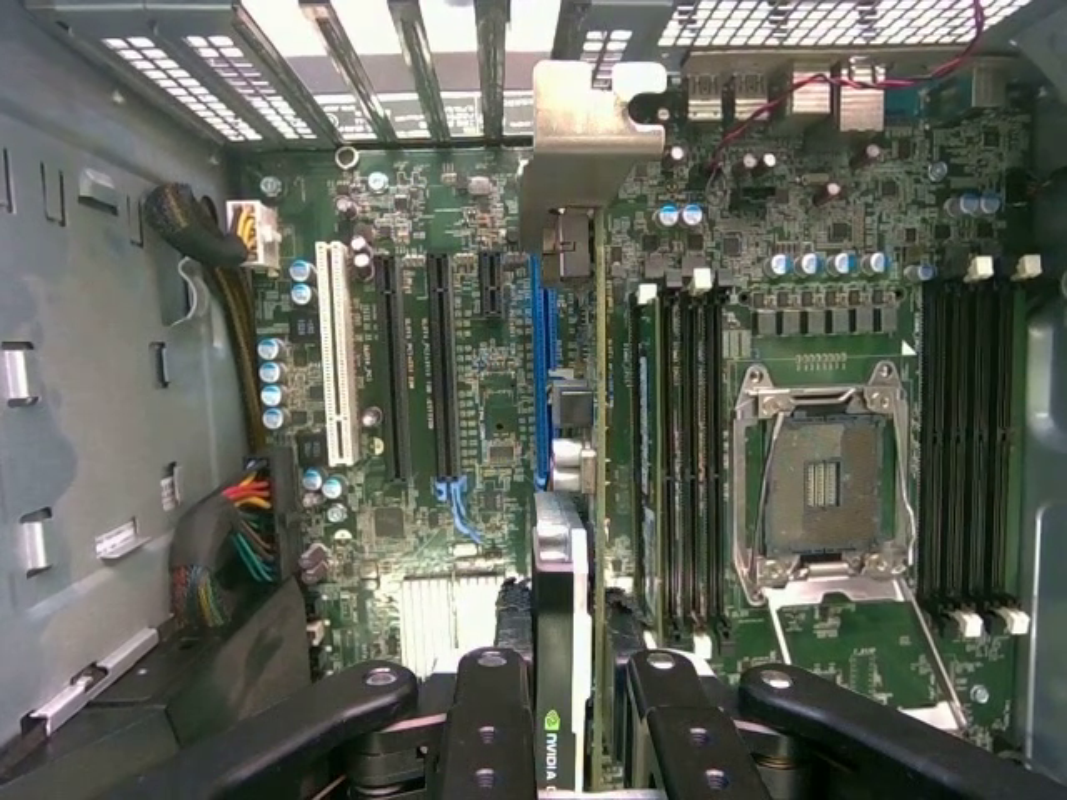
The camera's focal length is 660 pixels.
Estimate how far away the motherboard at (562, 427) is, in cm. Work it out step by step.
Real size: about 31.1 cm
Endpoints: (269, 427), (1017, 427)
Apparent size = 1017 - 269 = 748 px
Distance = focal length * real size / apparent size = 660 * 31.1 / 748 = 27.4 cm
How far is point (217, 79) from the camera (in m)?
0.186
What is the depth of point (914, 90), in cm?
25.6
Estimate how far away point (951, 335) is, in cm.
27.1
